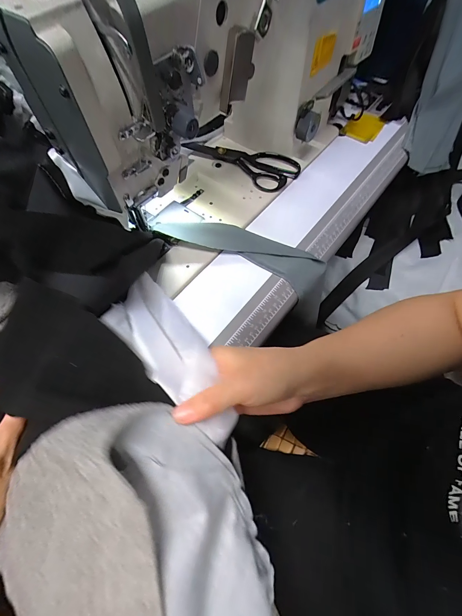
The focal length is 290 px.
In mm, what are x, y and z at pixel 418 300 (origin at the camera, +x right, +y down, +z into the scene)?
(210, -8, 323)

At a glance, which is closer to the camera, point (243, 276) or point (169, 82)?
point (169, 82)

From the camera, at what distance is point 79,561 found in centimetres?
18.2

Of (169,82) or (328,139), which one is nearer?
(169,82)

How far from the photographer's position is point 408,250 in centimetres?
57.3

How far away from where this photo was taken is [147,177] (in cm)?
31.3

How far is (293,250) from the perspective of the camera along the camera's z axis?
38.5 cm

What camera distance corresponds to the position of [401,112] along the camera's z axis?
21.38 inches

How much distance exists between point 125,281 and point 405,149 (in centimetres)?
50.6

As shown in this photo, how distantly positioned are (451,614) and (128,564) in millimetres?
188

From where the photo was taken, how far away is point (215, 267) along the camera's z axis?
398mm

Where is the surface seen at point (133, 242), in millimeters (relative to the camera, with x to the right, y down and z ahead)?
(-119, -81, 353)

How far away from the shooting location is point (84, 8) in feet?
0.651

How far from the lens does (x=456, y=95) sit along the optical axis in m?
0.457

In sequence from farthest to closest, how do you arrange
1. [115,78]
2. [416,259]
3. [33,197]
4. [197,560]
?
1. [416,259]
2. [33,197]
3. [115,78]
4. [197,560]

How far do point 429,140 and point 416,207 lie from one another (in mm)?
153

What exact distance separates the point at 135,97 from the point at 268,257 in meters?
0.221

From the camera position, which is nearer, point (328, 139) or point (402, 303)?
point (402, 303)

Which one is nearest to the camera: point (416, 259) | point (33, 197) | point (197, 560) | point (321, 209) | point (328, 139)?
point (197, 560)

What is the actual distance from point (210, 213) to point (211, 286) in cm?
12.1

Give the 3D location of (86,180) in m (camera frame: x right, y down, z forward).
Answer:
(-0.154, -0.136, 0.308)

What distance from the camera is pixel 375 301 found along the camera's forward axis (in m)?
0.587

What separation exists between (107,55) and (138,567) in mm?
353
